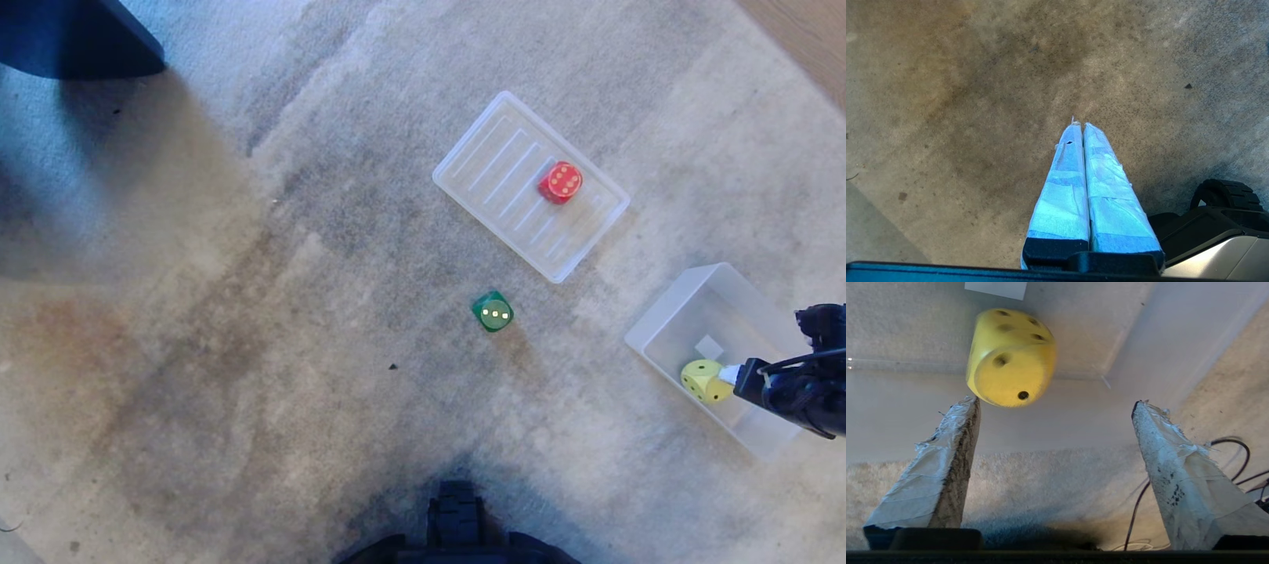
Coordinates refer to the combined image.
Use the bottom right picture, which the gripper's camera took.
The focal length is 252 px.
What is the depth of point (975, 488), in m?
0.33
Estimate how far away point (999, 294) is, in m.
0.17
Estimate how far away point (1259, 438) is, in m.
0.51
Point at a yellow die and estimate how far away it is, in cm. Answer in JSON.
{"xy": [1011, 357], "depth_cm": 14.3}
